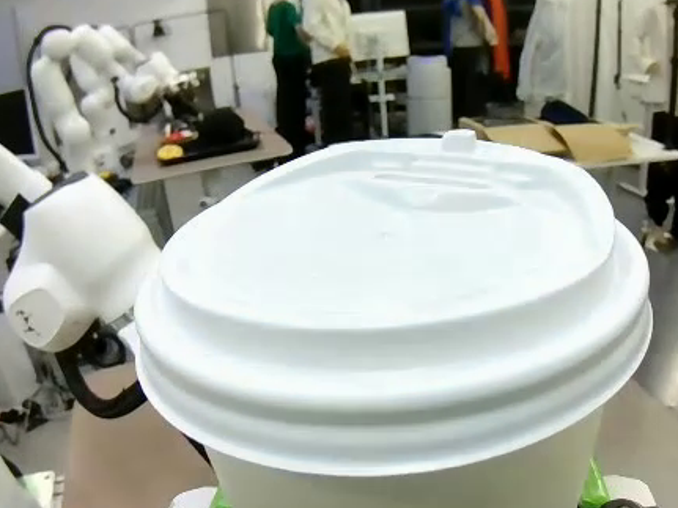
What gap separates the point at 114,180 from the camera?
8.210ft

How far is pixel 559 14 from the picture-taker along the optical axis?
3.28 meters

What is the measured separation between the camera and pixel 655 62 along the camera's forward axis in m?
2.77

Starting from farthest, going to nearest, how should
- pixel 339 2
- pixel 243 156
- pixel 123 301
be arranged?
1. pixel 339 2
2. pixel 243 156
3. pixel 123 301

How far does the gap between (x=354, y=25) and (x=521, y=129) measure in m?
3.49

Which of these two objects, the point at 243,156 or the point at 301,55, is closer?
the point at 243,156

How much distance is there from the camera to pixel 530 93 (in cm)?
359.4

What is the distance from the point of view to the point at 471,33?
17.347 feet

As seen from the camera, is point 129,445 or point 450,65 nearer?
point 129,445

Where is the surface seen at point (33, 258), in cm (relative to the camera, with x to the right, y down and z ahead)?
(-27.7, 0.1, 47.1)

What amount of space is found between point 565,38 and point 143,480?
3.59 meters

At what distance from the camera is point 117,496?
64.7 cm

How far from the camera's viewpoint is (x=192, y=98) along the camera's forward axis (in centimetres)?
215.2

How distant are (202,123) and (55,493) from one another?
4.983 ft

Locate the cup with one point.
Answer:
(397, 340)

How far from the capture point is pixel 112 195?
0.49 metres

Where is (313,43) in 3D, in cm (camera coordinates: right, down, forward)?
(-20.9, -160.1, 417.3)

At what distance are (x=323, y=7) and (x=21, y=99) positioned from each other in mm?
2362
